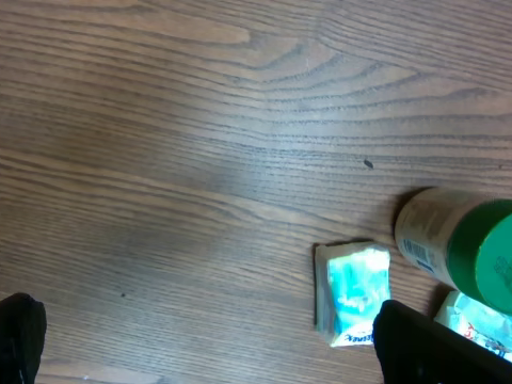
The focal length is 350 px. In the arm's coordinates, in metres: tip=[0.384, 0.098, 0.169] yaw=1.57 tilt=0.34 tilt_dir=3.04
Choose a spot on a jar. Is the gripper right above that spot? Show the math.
Jar: at (469, 234)
Going straight down, the gripper lands at: (198, 209)
Offset right in the picture: about 0.158 m
Offset up in the picture: about -0.001 m
Picture right, in the arm's axes = (cos(yaw), sin(yaw)) = (cos(1.57), sin(1.57)) = (0.001, 1.000)
Picture up, in the arm's axes = (-sin(yaw), cos(yaw)) = (-1.000, 0.001)
Move = offset right * picture right + offset up * picture up = 0.158 * (0.001, 1.000) + (-0.001) * (-1.000, 0.001) = (0.001, 0.158) m
Target = tip + move = (0.384, 0.098) + (0.001, 0.158) = (0.385, 0.256) m
Distance to move = sqrt(0.001^2 + 0.158^2) = 0.158 m
Lined up (within 0.02 m)? 0.158 >= 0.02, so no
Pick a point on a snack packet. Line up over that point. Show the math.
Snack packet: at (351, 265)
Going straight down, the gripper lands at: (198, 209)
Offset right in the picture: about 0.111 m
Offset up in the picture: about -0.035 m
Picture right, in the arm's axes = (cos(yaw), sin(yaw)) = (cos(1.57), sin(1.57)) = (0.001, 1.000)
Picture up, in the arm's axes = (-sin(yaw), cos(yaw)) = (-1.000, 0.001)
Move = offset right * picture right + offset up * picture up = 0.111 * (0.001, 1.000) + (-0.035) * (-1.000, 0.001) = (0.035, 0.111) m
Target = tip + move = (0.384, 0.098) + (0.035, 0.111) = (0.419, 0.209) m
Distance to move = sqrt(0.035^2 + 0.111^2) = 0.116 m
Already lined up (within 0.02 m)? 0.116 >= 0.02, so no
